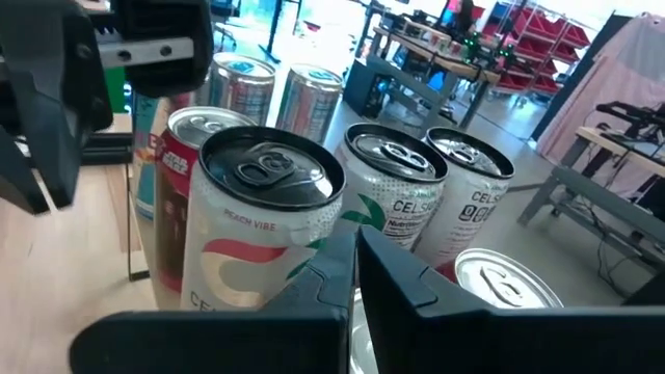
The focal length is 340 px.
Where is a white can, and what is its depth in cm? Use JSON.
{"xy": [264, 224], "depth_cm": 10.7}
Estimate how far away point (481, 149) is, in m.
0.207
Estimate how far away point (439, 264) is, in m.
0.206
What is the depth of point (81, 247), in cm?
41.5
